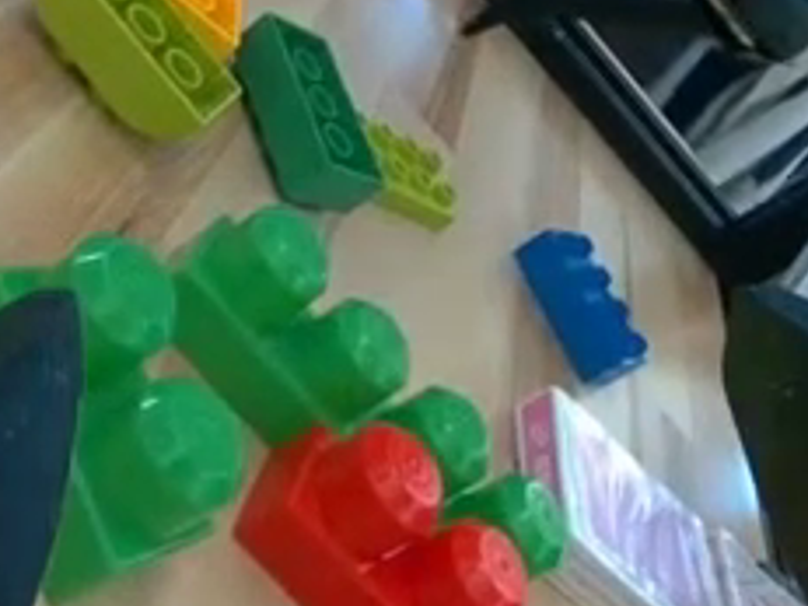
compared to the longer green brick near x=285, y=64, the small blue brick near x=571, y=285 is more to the right in this shot.
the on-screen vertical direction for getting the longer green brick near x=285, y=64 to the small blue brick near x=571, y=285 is down
